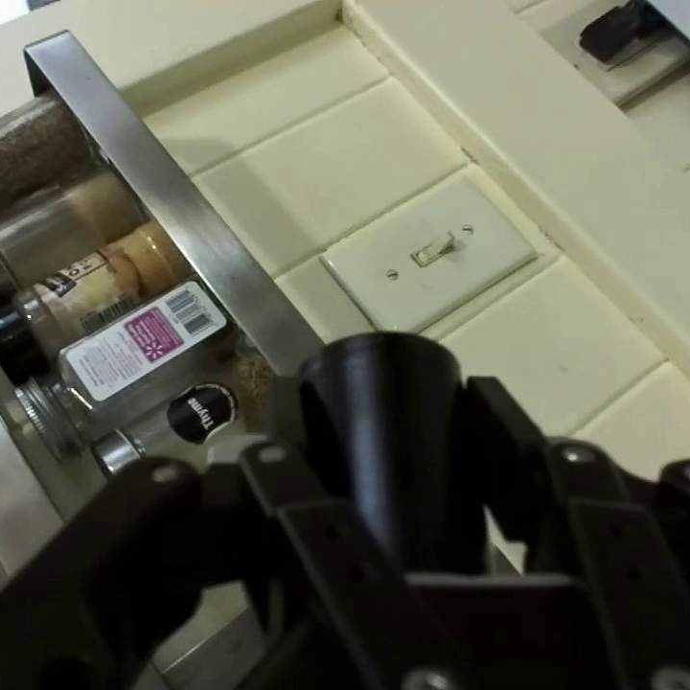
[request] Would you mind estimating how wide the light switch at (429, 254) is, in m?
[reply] ~0.071m
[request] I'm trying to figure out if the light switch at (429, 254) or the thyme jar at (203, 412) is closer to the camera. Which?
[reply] the thyme jar
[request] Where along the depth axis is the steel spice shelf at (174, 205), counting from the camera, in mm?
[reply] ~311mm
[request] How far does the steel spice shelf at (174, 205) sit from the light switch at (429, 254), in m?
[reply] ~0.170m
